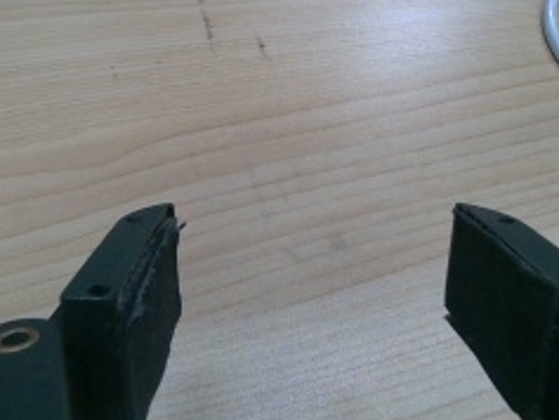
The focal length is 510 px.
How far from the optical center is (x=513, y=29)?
0.242m

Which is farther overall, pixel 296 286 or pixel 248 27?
pixel 248 27

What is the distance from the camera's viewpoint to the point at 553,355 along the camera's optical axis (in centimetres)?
7.4

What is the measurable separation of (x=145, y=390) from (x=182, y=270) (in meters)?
0.085

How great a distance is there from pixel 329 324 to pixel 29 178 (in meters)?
0.115

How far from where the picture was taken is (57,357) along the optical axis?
0.202ft

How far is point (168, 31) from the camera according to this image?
22.7 cm

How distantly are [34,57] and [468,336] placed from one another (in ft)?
0.658

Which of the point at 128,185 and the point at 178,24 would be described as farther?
the point at 178,24

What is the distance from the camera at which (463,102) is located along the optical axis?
21.3 cm

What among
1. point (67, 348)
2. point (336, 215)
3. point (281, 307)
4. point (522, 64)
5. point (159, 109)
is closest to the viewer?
point (67, 348)

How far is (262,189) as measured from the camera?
18.1 cm

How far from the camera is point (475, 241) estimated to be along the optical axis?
0.094m

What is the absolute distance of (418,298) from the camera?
0.530 ft

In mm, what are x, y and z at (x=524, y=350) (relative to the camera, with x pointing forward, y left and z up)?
(80, -38, -22)

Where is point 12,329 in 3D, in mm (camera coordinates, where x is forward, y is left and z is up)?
(67, 36, -16)

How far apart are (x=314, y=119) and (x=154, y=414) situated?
122mm

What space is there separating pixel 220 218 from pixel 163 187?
24mm

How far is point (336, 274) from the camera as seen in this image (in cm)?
16.4

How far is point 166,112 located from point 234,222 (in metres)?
0.058

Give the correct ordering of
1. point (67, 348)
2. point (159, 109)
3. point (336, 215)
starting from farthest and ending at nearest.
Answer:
point (159, 109)
point (336, 215)
point (67, 348)

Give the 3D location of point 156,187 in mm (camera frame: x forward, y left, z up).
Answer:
(179, 43, 8)

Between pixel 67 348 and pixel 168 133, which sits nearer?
pixel 67 348
